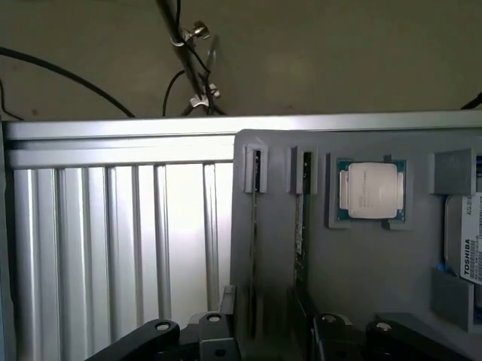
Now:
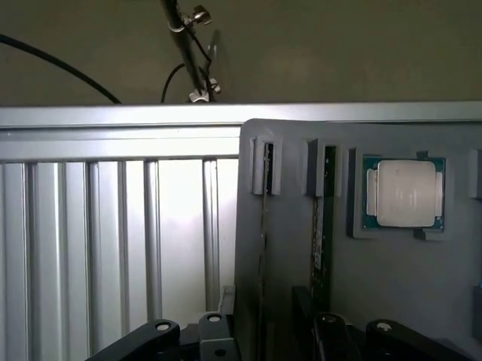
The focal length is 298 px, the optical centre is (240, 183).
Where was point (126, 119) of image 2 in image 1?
[138, 130]
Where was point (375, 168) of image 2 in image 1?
[346, 170]
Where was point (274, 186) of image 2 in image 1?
[262, 186]
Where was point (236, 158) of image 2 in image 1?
[231, 162]
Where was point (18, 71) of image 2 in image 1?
[25, 77]
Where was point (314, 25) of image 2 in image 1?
[310, 29]
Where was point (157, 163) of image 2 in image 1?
[164, 167]
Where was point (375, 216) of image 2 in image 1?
[347, 210]
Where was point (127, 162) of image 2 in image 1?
[140, 167]
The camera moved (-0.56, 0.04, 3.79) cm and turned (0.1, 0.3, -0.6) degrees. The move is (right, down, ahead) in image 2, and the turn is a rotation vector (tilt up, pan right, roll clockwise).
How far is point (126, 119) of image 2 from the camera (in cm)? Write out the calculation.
Match in image 1: (138, 130)
Lens distortion: small
Without the rotation = (138, 130) rotated by (-0.1, -0.3, 0.6) degrees = (137, 129)
Shift in x = 137 - 126 = 11 px
Pixels from centre = 137 - 240 = -103 px
Depth = (focal length * move right - pixels from centre * move ahead) / shift = (298 * (-0.56) - (-103) * 3.79) / 11 = (-166.88 - (-390.37)) / 11 = 223.49 / 11 = 20.3 cm
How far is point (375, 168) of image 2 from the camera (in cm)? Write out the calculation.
Match in image 1: (346, 170)
Lens distortion: small
Without the rotation = (346, 170) rotated by (-0.1, -0.3, 0.6) degrees = (344, 172)
Shift in x = 344 - 375 = -31 px
Pixels from centre = 344 - 240 = 104 px
Depth = (focal length * move right - pixels from centre * move ahead) / shift = (298 * (-0.56) - 104 * 3.79) / (-31) = (-166.88 - 394.16) / (-31) = -561.04 / (-31) = 18.1 cm
